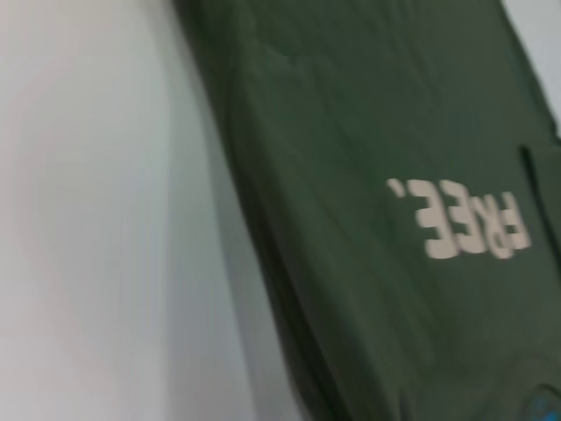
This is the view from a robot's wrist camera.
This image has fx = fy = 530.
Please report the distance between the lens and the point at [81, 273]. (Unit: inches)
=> 7.1 in
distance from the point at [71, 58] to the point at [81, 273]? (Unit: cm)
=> 8.7 cm
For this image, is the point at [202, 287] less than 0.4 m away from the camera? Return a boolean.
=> true
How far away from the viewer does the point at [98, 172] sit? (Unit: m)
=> 0.199 m
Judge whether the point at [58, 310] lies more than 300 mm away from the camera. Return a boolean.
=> false
